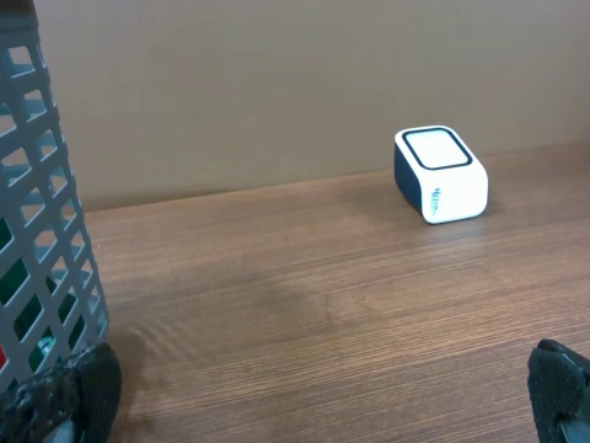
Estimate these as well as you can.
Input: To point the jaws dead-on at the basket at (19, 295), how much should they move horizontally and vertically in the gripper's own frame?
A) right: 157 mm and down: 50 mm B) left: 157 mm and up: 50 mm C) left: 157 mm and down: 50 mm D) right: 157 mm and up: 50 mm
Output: C)
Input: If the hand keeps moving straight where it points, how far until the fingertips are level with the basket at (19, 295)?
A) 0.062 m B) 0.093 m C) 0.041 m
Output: B)
